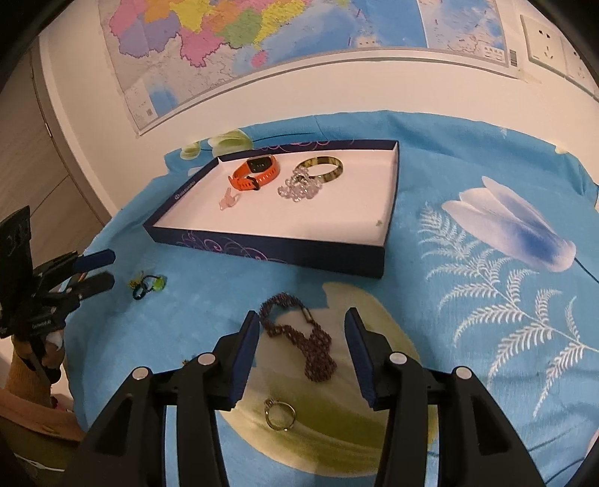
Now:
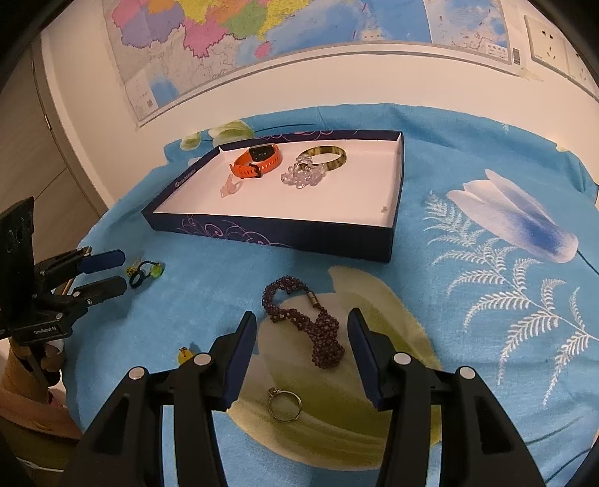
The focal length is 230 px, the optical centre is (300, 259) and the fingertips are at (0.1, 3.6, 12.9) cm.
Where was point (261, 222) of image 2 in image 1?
[258, 239]
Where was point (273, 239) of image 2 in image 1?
[270, 255]
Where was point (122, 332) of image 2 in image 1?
[126, 342]
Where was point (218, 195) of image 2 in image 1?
[217, 208]
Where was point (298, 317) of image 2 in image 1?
[292, 333]
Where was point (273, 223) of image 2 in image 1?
[270, 240]
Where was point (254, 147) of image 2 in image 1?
[252, 159]
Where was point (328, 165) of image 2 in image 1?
[324, 176]
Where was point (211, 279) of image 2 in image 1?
[211, 294]
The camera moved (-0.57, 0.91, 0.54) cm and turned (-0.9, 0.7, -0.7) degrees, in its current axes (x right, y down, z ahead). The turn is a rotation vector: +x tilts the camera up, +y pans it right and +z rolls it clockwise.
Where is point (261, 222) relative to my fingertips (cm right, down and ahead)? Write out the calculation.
Match in image 1: (258, 239)
Lens distortion: small
Corrected for the turn = (258, 239) rotated by (0.9, -0.7, 0.7) degrees = (255, 235)
Shift in y = 235 - 222 = 13 px
Pixels from centre = 235 - 259 = -24 px
Depth = (focal length * move down - pixels from centre * move ahead) / shift = (230 * 0.91 - (-24) * 0.54) / 13 = (209.3 - (-12.96)) / 13 = 222.26 / 13 = 17.1 cm
Right of the camera = (x - centre x) * depth / focal length = (261 - 300) * 17.1 / 230 = -2.9 cm
Down from the camera = (y - centre y) * depth / focal length = (222 - 259) * 17.1 / 230 = -2.8 cm
From the fingertips = (right, down, depth) - fingertips = (-2.9, -2.8, 17.1) - (0.1, 3.6, 12.9) = (-3.0, -6.4, 4.2) cm
Between the fingers? no
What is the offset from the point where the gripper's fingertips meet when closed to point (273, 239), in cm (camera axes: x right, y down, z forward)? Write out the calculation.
Match in image 1: (270, 255)
Lens distortion: small
Corrected for the turn = (270, 255) rotated by (0.9, -0.7, 0.7) degrees = (267, 251)
Shift in y = 251 - 239 = 12 px
Pixels from centre = 251 - 259 = -8 px
Depth = (focal length * move down - pixels from centre * move ahead) / shift = (230 * 0.91 - (-8) * 0.54) / 12 = (209.3 - (-4.32)) / 12 = 213.62 / 12 = 17.8 cm
Right of the camera = (x - centre x) * depth / focal length = (273 - 300) * 17.8 / 230 = -2.1 cm
Down from the camera = (y - centre y) * depth / focal length = (239 - 259) * 17.8 / 230 = -1.5 cm
From the fingertips = (right, down, depth) - fingertips = (-2.1, -1.5, 17.8) - (0.1, 3.6, 12.9) = (-2.2, -5.1, 4.9) cm
Between the fingers? no
